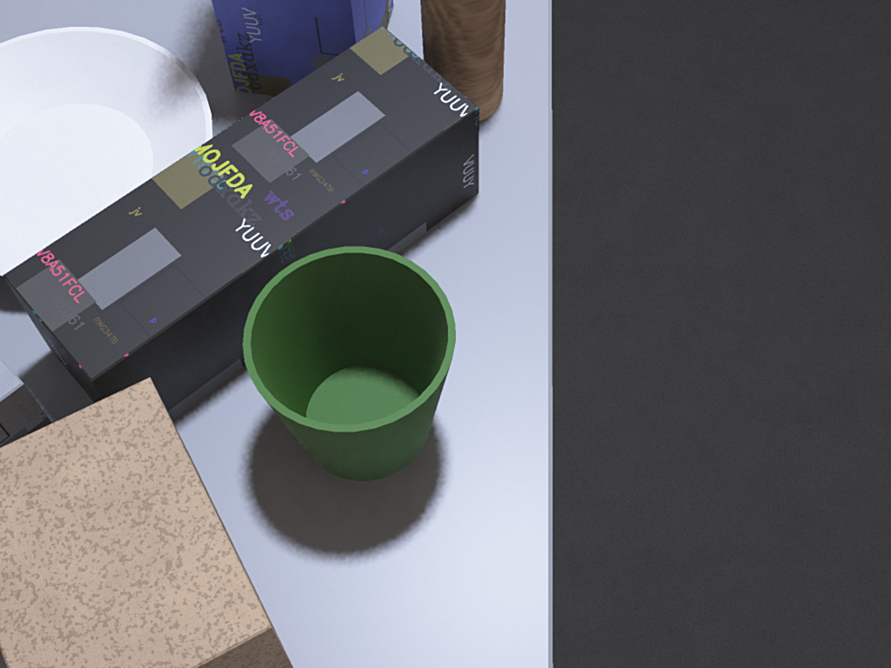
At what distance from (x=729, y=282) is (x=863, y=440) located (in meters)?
0.28

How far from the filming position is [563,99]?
1795mm

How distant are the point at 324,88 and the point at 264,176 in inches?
2.16

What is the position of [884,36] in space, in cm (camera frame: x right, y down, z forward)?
(68.2, -46.3, 184.4)

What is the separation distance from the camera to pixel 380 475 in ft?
1.67

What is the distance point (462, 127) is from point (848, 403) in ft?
3.74

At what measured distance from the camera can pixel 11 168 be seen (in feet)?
1.96

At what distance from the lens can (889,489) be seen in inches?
58.06

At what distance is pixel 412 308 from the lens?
0.49 metres

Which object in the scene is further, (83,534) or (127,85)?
(127,85)

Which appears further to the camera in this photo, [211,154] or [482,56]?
[482,56]

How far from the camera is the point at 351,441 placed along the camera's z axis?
1.489 feet

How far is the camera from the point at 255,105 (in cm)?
62.0

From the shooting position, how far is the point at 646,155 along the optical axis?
1.74 metres

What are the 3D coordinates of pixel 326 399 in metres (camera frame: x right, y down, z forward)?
(-0.053, 0.029, 0.530)

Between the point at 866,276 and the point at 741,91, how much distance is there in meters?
0.36
